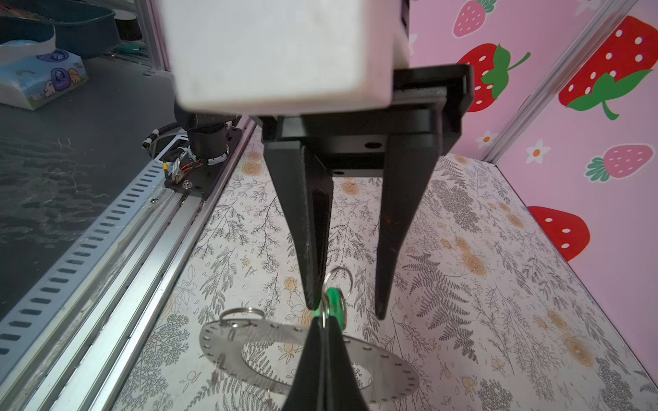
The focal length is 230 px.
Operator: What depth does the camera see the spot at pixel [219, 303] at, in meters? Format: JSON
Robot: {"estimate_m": 0.286}
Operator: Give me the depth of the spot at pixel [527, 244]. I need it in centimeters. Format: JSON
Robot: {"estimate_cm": 49.6}
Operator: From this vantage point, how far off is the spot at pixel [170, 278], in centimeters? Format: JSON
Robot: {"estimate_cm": 29.2}
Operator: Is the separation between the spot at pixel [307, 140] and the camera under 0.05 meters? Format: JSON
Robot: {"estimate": false}
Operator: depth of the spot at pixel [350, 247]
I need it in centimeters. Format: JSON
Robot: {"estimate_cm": 38.7}
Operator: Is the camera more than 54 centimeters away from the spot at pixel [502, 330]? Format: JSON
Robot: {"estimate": false}
